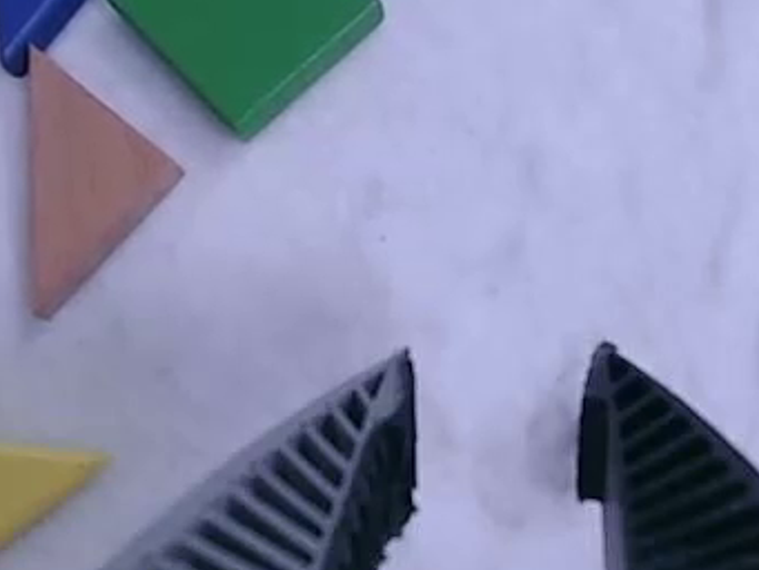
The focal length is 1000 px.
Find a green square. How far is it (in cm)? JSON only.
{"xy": [245, 1], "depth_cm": 18.4}
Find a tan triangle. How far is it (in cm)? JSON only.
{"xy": [99, 172], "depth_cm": 17.9}
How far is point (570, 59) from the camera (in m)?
0.189
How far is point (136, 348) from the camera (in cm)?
17.8
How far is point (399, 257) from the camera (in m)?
0.181
